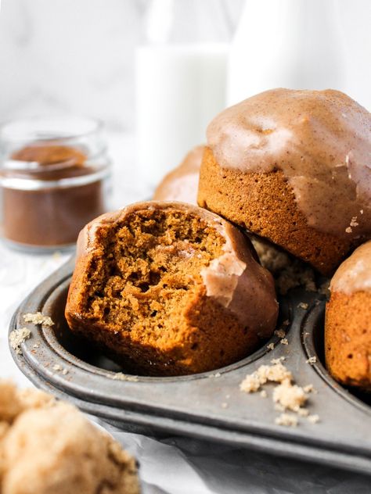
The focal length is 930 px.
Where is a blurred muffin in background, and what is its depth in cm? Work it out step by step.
Position in the image: (182, 180)
Opposite edges: (167, 200), (204, 146)
Size in the image = √((204 - 167)² + (200 - 146)²) = 65 px
Physical size ≈ 2.7 cm
Distance = focal length × physical size / size in the image = 930 × 2.7 / 65 = 38.6 cm
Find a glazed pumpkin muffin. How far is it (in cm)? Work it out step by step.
Position in the image: (169, 290)
Opposite edges: (75, 268), (275, 315)
Size in the image = √((275 - 75)² + (315 - 268)²) = 205 px
Physical size ≈ 7.3 cm
Distance = focal length × physical size / size in the image = 930 × 7.3 / 205 = 33.1 cm
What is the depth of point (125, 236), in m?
0.340
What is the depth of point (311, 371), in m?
0.313
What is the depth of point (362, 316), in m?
0.308
